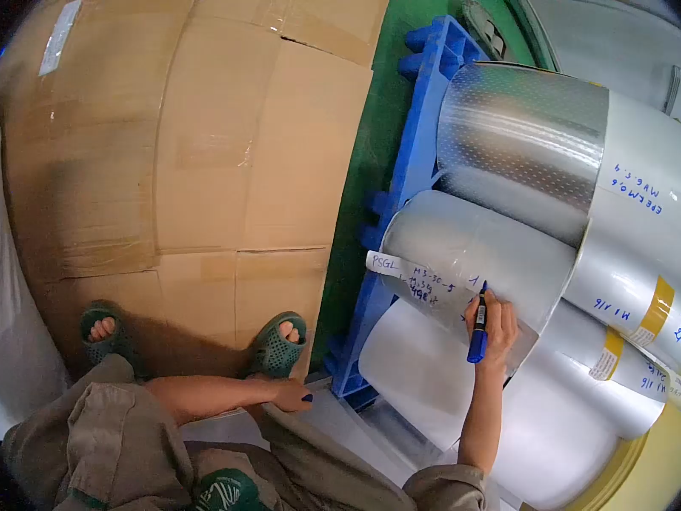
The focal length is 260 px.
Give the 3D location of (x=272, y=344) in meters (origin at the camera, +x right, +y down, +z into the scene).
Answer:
(-0.126, 0.162, 0.451)

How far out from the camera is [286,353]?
46.4cm

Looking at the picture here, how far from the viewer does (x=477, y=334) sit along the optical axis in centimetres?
30.0

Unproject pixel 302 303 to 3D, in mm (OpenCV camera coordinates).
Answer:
(-72, 90, 487)

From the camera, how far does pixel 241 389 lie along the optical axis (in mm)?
316

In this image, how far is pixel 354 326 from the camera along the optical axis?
25.81 inches

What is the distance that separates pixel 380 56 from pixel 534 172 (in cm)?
44.4

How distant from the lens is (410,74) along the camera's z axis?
20.95 inches

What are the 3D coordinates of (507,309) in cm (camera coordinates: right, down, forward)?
(22.6, 7.4, 29.9)

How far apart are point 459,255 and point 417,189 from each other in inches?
7.81

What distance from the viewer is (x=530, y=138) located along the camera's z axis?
33.6 centimetres

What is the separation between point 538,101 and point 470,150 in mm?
185

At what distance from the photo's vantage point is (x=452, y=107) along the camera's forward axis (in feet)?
1.488

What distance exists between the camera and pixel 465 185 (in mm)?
511

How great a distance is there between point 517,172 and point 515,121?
98 millimetres

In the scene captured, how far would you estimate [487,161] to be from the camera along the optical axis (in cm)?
43.1

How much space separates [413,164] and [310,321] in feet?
1.276
